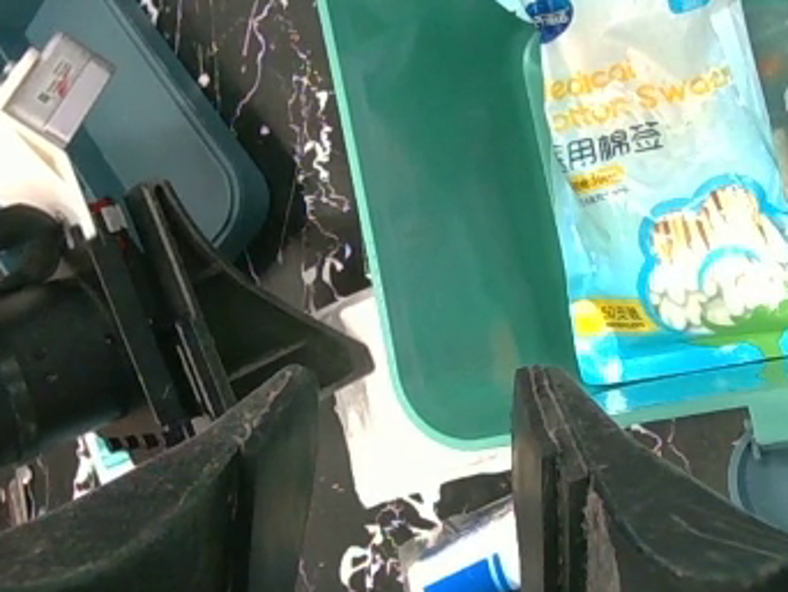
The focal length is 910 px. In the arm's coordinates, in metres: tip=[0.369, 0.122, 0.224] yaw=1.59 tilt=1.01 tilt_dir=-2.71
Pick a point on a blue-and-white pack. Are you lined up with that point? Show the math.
Blue-and-white pack: at (694, 270)
Spot straight below the gripper: (705, 336)
Error right in the picture ≈ -0.002 m
Error up in the picture ≈ 0.022 m
Picture right, in the arm's axes = (cos(yaw), sin(yaw)) = (cos(1.59), sin(1.59)) = (-0.019, 1.000)
Picture up, in the arm's axes = (-sin(yaw), cos(yaw)) = (-1.000, -0.019)
Move = error right × picture right + error up × picture up = -0.002 × (-0.019, 1.000) + 0.022 × (-1.000, -0.019) = (-0.022, -0.002) m
Target = tip + move = (0.369, 0.122) + (-0.022, -0.002) = (0.347, 0.120) m
Distance to move = √((-0.022)² + (-0.002)²) = 0.022 m
Lined up (within 0.02 m)? 0.022 ≥ 0.02, so no
